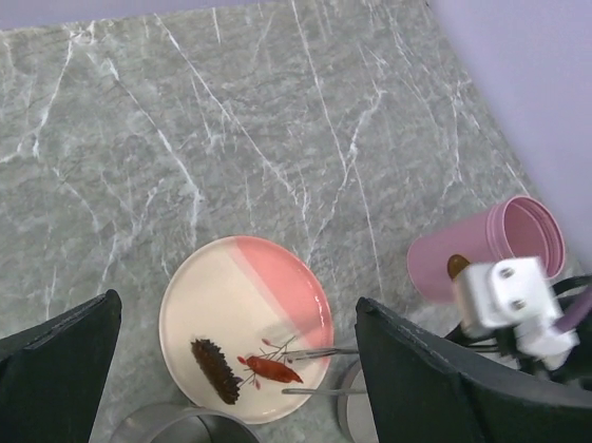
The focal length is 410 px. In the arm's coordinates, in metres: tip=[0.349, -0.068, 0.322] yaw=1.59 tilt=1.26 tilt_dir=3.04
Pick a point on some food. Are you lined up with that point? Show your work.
Food: pixel (208, 355)
Where the gripper would land if lowered vertically: (138, 369)
Gap right in the image ≈ 0.065 m
Gap up in the image ≈ 0.015 m
Image right, in the arm's axes = (cos(yaw), sin(yaw)) = (cos(1.59), sin(1.59)) = (-0.019, 1.000)
Image up, in the arm's axes = (-sin(yaw), cos(yaw)) = (-1.000, -0.019)
Move = gap right · image right + gap up · image up = 0.065 · (-0.019, 1.000) + 0.015 · (-1.000, -0.019) = (-0.016, 0.065) m
Target = tip + move = (0.349, -0.068) + (-0.016, 0.065) = (0.333, -0.003) m
Distance to move = √((-0.016)² + 0.065²) = 0.067 m
Lined up (within 0.02 m)? 0.067 ≥ 0.02, so no
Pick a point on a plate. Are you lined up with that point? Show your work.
Plate: pixel (241, 294)
Where the gripper would land if lowered vertically: (138, 369)
Gap right in the image ≈ 0.106 m
Gap up in the image ≈ 0.088 m
Image right, in the arm's axes = (cos(yaw), sin(yaw)) = (cos(1.59), sin(1.59)) = (-0.019, 1.000)
Image up, in the arm's axes = (-sin(yaw), cos(yaw)) = (-1.000, -0.019)
Move = gap right · image right + gap up · image up = 0.106 · (-0.019, 1.000) + 0.088 · (-1.000, -0.019) = (-0.090, 0.104) m
Target = tip + move = (0.349, -0.068) + (-0.090, 0.104) = (0.259, 0.036) m
Distance to move = √((-0.090)² + 0.104²) = 0.138 m
Lined up (within 0.02 m)? 0.138 ≥ 0.02, so no
